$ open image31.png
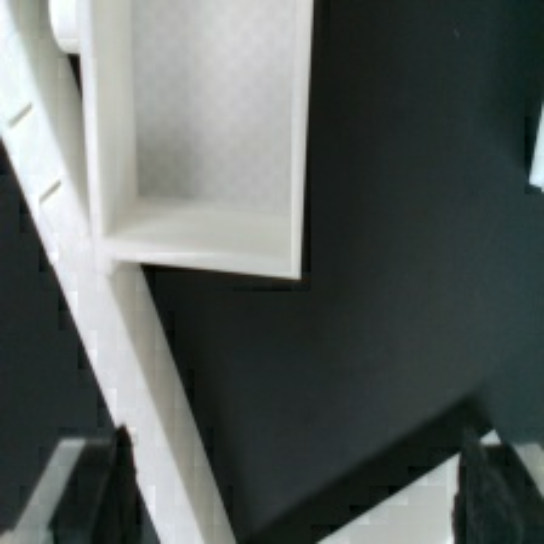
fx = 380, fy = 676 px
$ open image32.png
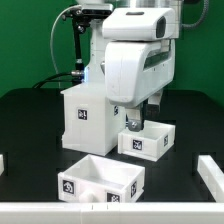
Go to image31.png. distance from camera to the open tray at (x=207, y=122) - 18.2 cm
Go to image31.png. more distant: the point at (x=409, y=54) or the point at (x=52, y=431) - the point at (x=52, y=431)
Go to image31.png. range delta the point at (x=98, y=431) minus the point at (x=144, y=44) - 4.0 cm
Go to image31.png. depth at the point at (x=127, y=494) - 8.4 cm
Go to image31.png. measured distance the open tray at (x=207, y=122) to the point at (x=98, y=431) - 11.7 cm
